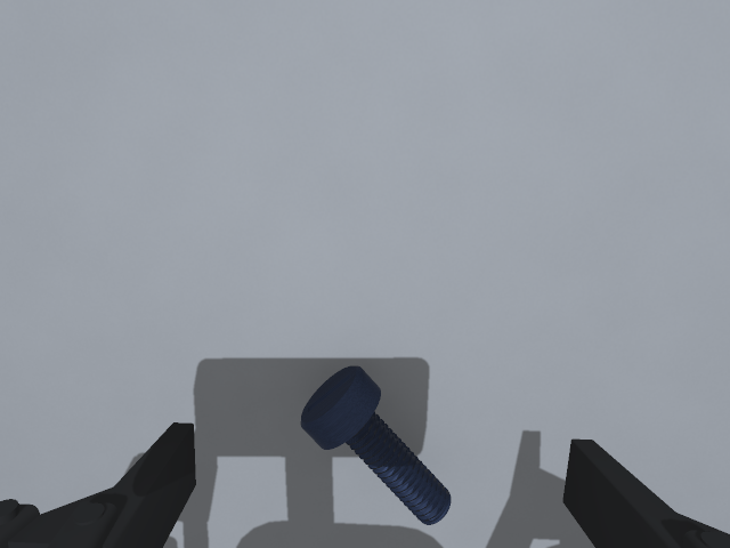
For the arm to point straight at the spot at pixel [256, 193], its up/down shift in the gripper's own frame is 7 centimetres up.
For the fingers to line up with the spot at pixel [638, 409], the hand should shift 8 centimetres to the right.
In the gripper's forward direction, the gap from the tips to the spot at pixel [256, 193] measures 2 centimetres.
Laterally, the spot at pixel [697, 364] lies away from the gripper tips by 9 centimetres to the right.
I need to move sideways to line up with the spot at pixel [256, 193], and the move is 3 centimetres to the left.
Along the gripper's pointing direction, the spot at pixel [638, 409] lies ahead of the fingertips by 2 centimetres.
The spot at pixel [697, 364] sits 12 centimetres from the camera.
